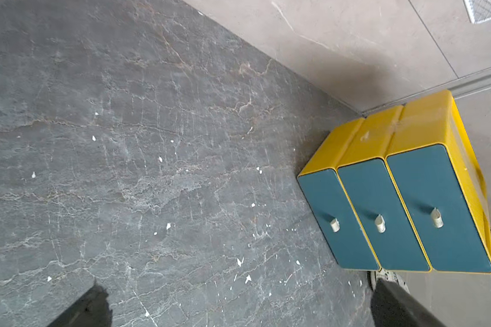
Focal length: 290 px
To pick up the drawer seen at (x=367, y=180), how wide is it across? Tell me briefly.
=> Around 2.7 inches, I'd say.
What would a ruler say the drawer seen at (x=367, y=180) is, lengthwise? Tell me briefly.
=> Around 7.1 inches, longest side.
